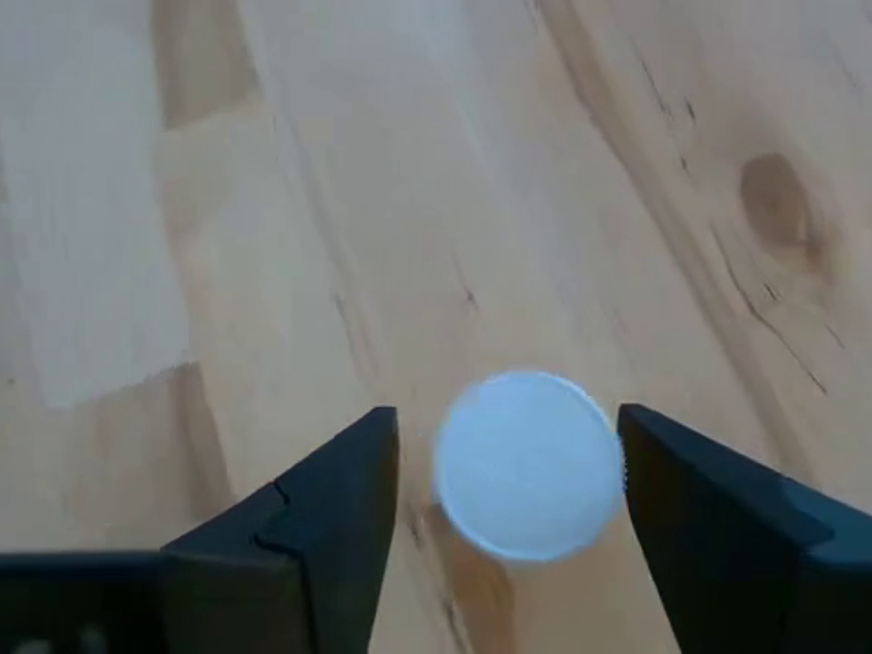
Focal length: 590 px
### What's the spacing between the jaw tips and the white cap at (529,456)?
0.018 metres

